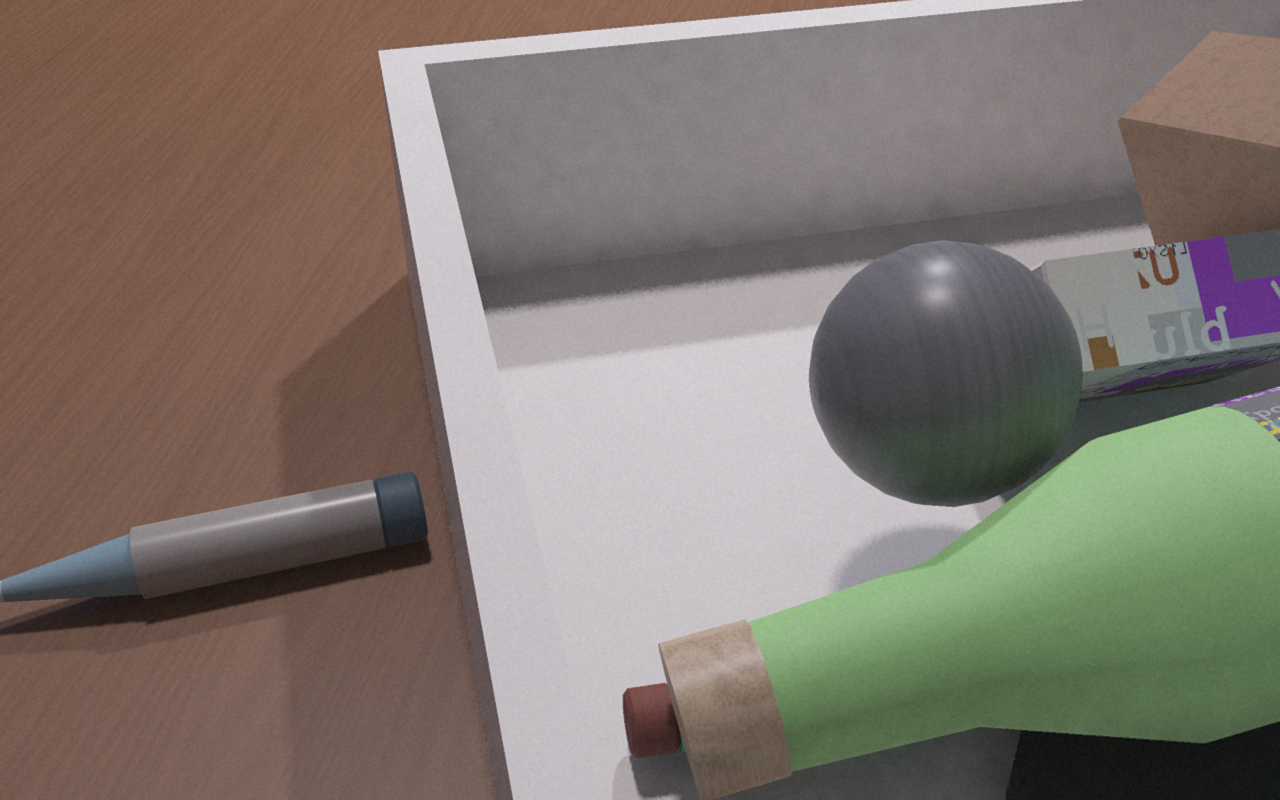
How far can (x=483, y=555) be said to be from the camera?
8.60 inches

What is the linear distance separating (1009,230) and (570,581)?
21.0 centimetres

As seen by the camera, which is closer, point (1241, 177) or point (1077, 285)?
point (1077, 285)

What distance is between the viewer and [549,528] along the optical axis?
326 mm

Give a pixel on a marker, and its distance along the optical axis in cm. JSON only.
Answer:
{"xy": [235, 543], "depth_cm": 30.6}

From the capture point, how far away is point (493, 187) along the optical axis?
396 millimetres

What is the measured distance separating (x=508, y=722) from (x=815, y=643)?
6.9 centimetres

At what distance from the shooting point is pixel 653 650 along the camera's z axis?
29.6 centimetres

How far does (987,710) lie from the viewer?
0.784 feet

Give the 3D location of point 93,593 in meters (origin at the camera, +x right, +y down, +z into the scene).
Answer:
(-0.126, 0.045, 0.304)

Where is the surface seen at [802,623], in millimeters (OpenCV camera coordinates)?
(30, 41, 242)

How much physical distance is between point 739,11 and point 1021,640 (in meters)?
0.414

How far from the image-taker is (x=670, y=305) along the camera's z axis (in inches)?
15.81

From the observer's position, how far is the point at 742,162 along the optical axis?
1.347 feet

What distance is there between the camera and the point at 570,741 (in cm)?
18.9

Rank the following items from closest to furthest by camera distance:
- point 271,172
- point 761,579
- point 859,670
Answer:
point 859,670
point 761,579
point 271,172

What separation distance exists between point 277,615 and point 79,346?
0.134 meters

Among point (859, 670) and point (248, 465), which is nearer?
point (859, 670)
